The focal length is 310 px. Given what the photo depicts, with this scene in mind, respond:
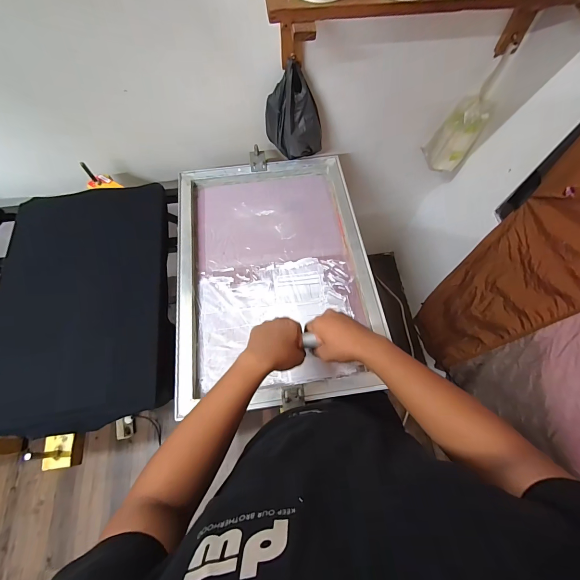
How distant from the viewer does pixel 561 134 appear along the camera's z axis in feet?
2.30

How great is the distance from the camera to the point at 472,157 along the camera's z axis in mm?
982

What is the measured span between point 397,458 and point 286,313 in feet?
1.41

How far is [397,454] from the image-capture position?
0.33 meters

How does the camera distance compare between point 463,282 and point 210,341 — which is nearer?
point 210,341

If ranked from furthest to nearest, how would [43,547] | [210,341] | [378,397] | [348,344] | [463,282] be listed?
[43,547], [463,282], [210,341], [378,397], [348,344]

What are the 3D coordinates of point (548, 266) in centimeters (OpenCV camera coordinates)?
(63.4, -5.7, 75.0)

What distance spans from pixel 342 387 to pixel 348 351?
161mm

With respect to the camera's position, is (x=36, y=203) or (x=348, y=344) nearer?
(x=348, y=344)

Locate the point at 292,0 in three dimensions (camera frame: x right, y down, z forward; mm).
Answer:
(4, -490, 518)

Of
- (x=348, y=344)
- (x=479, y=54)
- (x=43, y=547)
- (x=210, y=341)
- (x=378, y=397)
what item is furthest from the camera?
(x=43, y=547)

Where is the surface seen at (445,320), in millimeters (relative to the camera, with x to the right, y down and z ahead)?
(605, 119, 1193)

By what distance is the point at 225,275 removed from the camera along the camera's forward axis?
0.76m

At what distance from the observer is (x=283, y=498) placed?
267mm

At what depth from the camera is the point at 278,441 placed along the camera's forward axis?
1.301ft

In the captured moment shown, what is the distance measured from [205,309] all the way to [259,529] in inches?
21.24

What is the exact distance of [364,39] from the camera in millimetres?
882

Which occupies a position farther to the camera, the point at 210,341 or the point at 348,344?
the point at 210,341

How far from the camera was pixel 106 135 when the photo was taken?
949 millimetres

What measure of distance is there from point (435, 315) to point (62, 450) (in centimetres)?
125.2

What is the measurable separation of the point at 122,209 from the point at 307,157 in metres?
0.57

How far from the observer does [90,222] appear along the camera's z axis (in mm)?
867

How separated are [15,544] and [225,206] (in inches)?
64.28
